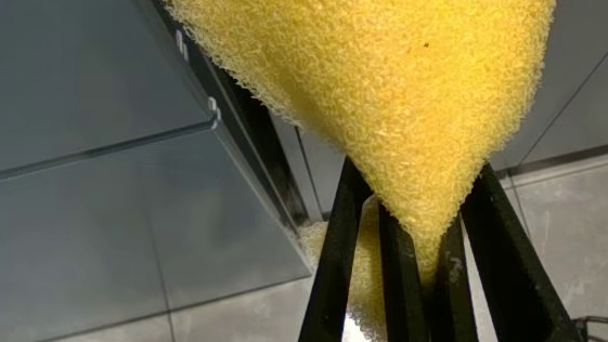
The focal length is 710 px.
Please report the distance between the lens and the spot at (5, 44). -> 29.2 centimetres
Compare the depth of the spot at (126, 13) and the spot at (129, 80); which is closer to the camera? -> the spot at (126, 13)
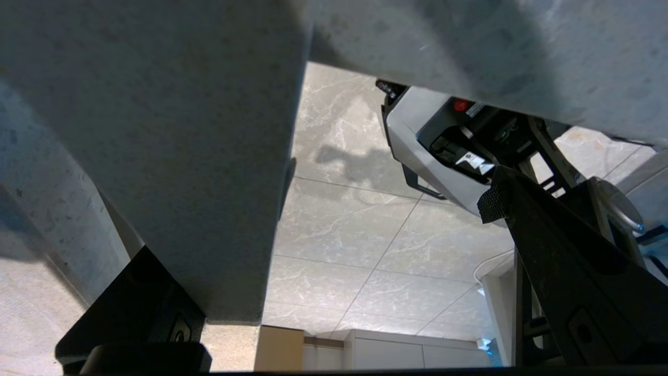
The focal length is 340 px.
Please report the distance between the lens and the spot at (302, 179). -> 122.9 centimetres
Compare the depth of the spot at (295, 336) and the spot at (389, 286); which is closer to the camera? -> the spot at (389, 286)
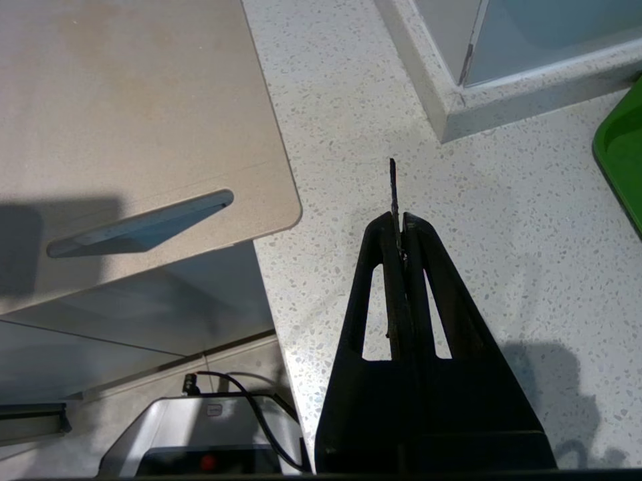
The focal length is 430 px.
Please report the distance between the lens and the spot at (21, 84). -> 38.5 centimetres
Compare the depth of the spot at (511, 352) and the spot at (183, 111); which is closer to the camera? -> the spot at (511, 352)
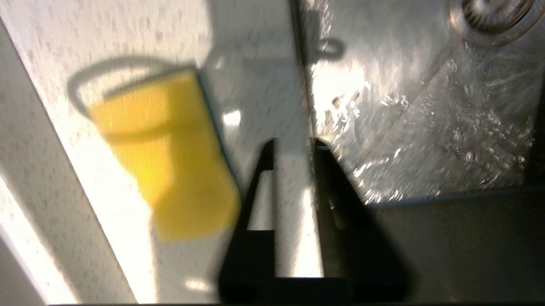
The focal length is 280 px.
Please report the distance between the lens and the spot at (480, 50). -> 36.2 centimetres
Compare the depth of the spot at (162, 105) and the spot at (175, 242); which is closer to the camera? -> the spot at (162, 105)
